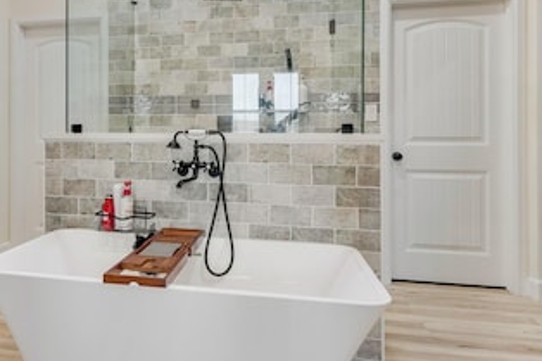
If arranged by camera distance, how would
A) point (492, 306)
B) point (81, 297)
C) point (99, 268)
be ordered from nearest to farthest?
point (81, 297)
point (99, 268)
point (492, 306)

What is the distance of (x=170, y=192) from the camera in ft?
7.55

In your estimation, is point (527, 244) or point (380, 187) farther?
point (527, 244)

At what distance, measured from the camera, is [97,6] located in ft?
9.17

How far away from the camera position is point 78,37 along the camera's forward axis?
2733mm

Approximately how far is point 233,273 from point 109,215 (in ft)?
2.16

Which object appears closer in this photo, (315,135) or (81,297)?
(81,297)

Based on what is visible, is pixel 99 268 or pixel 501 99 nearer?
pixel 99 268

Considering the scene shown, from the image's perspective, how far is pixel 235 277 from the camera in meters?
2.22

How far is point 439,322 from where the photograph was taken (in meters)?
2.94

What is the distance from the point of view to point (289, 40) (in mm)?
2672

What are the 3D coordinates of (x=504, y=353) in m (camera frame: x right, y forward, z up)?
(1.05, 2.61, -0.78)

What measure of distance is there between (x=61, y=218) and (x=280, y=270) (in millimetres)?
1120

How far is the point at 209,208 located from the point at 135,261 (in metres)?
0.63

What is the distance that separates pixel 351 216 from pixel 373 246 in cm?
16

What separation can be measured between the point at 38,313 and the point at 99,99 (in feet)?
4.70

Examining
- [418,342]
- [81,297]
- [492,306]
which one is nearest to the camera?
[81,297]

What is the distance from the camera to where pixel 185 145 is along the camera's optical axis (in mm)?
2271

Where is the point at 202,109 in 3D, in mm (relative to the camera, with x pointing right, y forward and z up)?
(-387, 2577, 395)

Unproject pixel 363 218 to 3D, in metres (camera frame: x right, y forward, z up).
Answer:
(0.38, 2.28, -0.16)

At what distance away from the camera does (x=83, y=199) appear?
7.58 ft

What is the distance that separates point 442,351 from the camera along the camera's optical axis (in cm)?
256

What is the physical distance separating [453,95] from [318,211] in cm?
169
